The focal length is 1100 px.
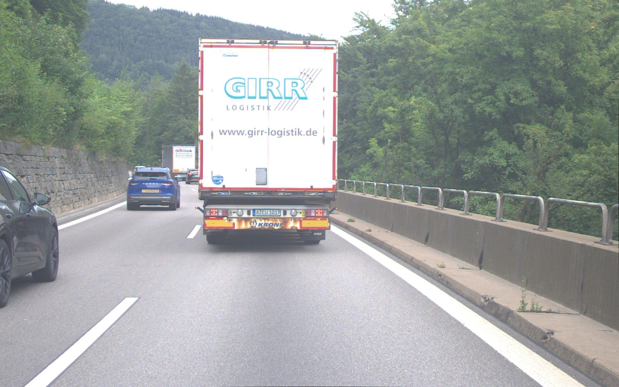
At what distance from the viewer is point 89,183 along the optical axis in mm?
42696

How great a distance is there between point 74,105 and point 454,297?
1118 inches

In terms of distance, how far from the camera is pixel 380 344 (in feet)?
32.7

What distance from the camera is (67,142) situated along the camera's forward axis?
40.2 metres

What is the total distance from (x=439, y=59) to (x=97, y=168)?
51.3ft

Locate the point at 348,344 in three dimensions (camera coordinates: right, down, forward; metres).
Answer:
(0.37, 1.39, 9.95)

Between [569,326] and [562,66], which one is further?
[562,66]

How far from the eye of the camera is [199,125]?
19444 mm

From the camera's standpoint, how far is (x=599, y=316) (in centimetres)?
1042

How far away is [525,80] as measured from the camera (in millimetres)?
38466

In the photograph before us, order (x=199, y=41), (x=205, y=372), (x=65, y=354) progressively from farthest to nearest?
(x=199, y=41), (x=65, y=354), (x=205, y=372)

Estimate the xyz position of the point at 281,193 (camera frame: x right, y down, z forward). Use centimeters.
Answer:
(-45, 6, 1960)

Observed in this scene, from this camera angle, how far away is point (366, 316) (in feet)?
39.4

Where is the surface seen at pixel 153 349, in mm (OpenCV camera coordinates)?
(-1350, 1395, 9686)

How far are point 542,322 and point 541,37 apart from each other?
96.8 feet

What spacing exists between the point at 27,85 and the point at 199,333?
20757 millimetres

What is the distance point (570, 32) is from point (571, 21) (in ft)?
3.36

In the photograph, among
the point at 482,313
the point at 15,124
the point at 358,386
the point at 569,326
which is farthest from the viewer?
the point at 15,124

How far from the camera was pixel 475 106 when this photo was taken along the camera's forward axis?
39.7 metres

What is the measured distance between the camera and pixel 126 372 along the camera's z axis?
8.43 m

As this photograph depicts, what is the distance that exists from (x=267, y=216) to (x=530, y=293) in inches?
301

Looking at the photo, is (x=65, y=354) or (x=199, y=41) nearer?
(x=65, y=354)

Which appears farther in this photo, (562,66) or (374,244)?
(562,66)
